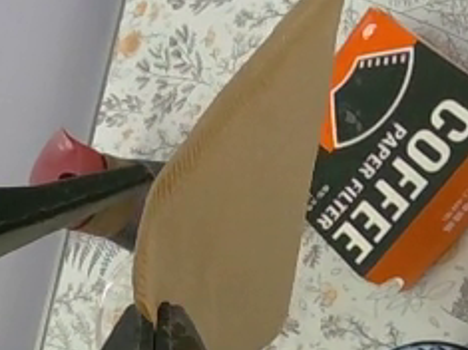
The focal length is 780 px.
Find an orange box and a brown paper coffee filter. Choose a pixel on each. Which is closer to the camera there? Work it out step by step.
Orange box: pixel (421, 144), depth ≈ 45.8 cm
Brown paper coffee filter: pixel (230, 199), depth ≈ 16.4 cm
Comparison: 16.4 < 45.8
Closer: brown paper coffee filter
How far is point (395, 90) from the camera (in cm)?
47.8
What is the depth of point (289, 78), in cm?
16.9
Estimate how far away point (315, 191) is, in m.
0.506
